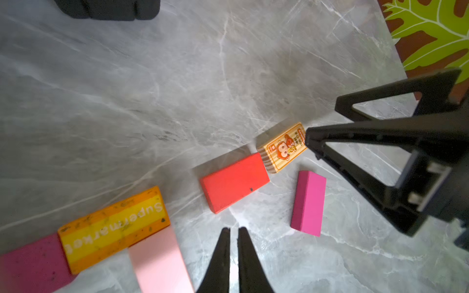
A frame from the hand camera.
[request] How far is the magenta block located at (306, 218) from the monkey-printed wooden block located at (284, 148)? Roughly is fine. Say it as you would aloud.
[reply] seven centimetres
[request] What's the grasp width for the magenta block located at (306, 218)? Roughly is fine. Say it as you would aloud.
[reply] three centimetres
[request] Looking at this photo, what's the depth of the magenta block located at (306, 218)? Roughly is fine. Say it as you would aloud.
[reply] seventeen centimetres
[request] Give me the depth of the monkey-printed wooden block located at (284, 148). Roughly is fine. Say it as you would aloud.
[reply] seventeen centimetres
